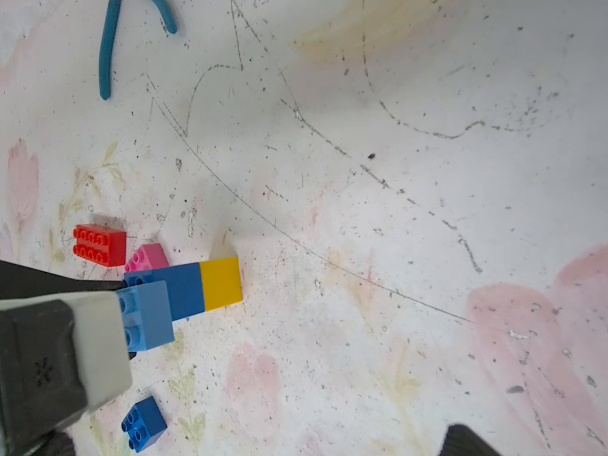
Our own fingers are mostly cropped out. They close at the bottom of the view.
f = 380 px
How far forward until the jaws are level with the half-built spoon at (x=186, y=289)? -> 14.3cm
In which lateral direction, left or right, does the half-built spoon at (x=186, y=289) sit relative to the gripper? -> left
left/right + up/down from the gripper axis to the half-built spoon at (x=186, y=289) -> left: 4.5cm / down: 5.2cm
